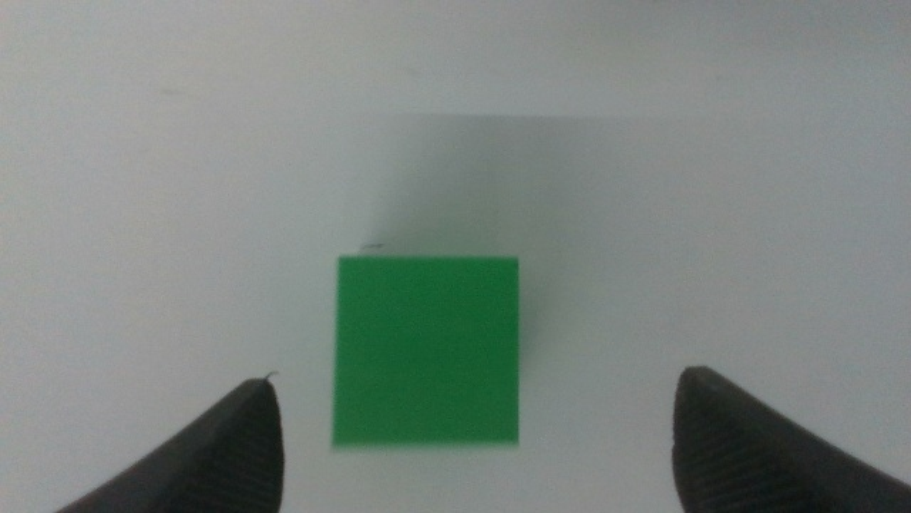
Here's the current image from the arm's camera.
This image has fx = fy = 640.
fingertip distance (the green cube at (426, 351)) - 5.4 centimetres
